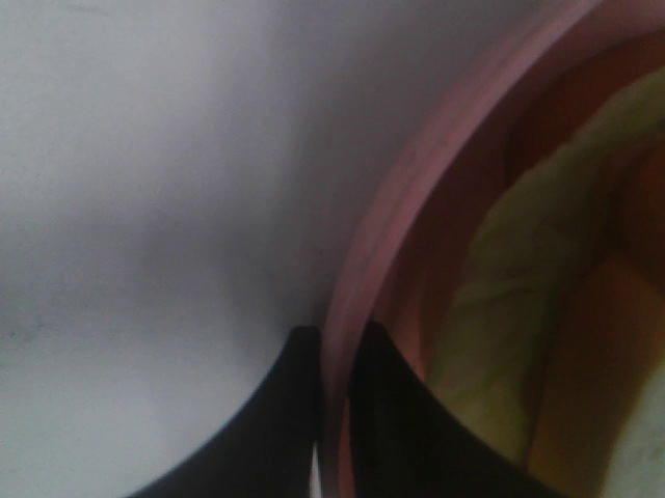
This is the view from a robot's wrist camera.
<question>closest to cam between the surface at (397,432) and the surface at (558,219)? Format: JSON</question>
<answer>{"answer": "surface at (397,432)"}</answer>
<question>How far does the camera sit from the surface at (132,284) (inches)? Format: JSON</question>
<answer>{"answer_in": 4}</answer>
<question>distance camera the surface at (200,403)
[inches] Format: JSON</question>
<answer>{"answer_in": 5}</answer>
